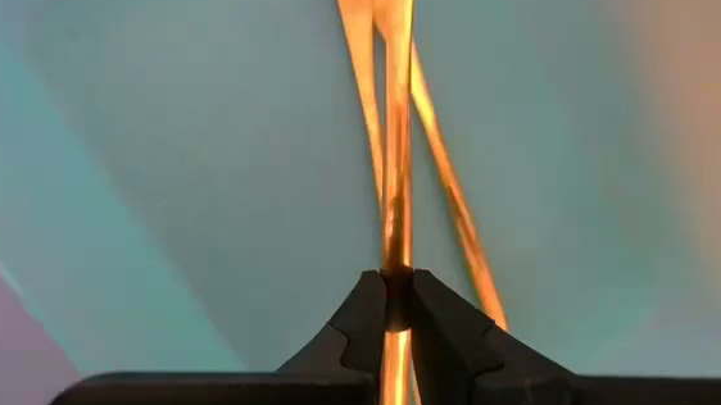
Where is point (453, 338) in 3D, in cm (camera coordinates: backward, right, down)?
(-6.9, 1.5, 2.3)

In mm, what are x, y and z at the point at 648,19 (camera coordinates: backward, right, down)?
(-180, 123, -78)

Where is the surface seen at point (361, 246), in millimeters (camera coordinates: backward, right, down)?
(-160, 0, 17)

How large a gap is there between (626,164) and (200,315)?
0.188 m

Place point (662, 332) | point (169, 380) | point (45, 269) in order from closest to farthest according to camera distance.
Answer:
point (169, 380), point (45, 269), point (662, 332)

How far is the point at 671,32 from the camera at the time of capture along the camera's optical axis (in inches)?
7.21

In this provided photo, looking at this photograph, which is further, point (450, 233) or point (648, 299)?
point (648, 299)

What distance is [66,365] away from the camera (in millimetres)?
142

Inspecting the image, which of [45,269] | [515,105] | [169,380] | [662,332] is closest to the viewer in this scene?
[169,380]

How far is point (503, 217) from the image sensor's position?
0.564 ft

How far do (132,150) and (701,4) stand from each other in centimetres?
24.2

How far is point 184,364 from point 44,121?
0.097 metres

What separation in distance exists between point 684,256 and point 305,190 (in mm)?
178

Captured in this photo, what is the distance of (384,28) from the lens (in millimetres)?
153

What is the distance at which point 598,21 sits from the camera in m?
0.177

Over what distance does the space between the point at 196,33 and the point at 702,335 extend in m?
0.257

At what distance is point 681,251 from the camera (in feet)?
0.629

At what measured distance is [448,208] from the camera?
16.5 centimetres

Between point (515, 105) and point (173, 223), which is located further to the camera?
point (515, 105)

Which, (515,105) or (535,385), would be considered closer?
(535,385)

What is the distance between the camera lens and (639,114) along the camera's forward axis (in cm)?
18.3

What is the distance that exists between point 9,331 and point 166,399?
0.487 feet

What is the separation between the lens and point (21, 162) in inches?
5.35
